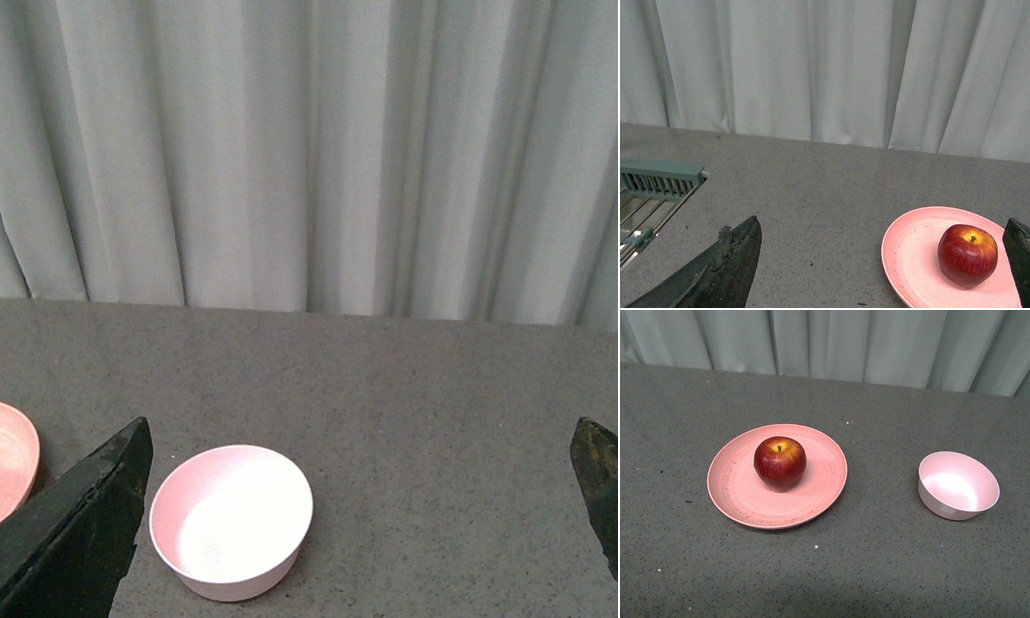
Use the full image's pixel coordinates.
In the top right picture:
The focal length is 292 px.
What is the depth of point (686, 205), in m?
0.530
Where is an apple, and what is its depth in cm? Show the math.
Position in the image: (968, 252)
Edge pixels: (953, 282), (980, 229)
Size in pixels = sqrt((980 - 953)^2 + (282 - 229)^2) = 59 px
True size: about 8.2 cm
Depth = focal length * true size / size in pixels = 292 * 8.2 / 59 = 40.6 cm
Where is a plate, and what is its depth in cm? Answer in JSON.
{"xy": [920, 278], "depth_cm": 41.5}
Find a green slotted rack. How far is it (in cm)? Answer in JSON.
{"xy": [656, 180], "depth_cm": 63.5}
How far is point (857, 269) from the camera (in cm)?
43.0
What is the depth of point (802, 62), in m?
0.654
